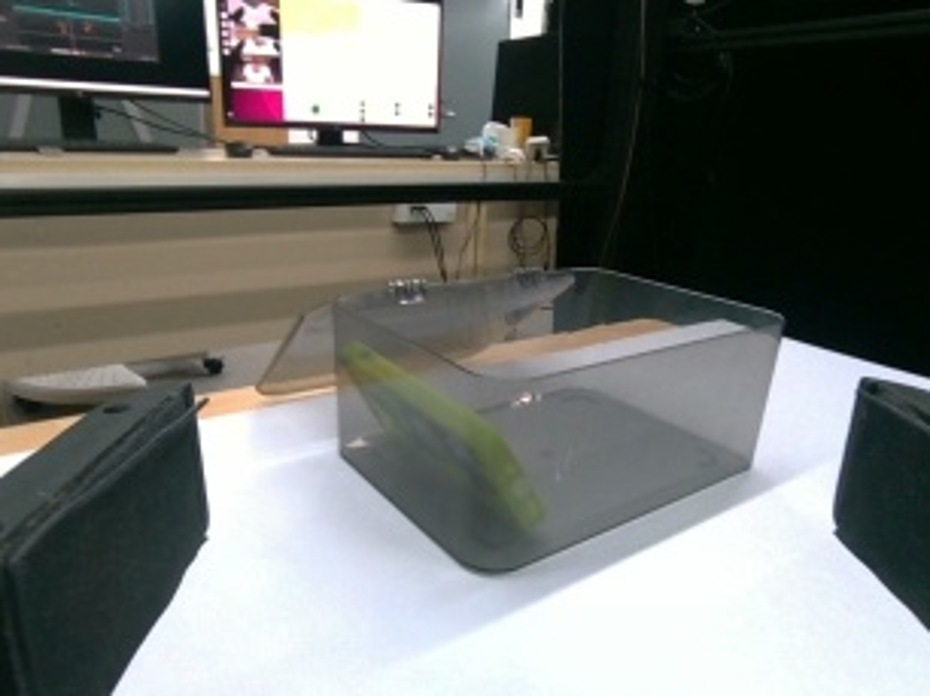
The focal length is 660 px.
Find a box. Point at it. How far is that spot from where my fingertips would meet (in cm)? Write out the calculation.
Where the fingertips would meet: at (508, 402), depth: about 11.2 cm
Box: at (563, 411), depth: about 29.1 cm
Forward = object depth - fingertip depth = 29.1 - 11.2 = 17.9 cm
Right of the fingertips: about 4.1 cm
Down from the fingertips: about 1.5 cm
Straight-line distance = sqrt(forward^2 + right^2 + down^2) = sqrt(17.9^2 + 4.1^2 + 1.5^2) = 18.4 cm
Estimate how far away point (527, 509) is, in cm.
29.8
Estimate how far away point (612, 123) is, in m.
1.522
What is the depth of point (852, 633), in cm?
27.5
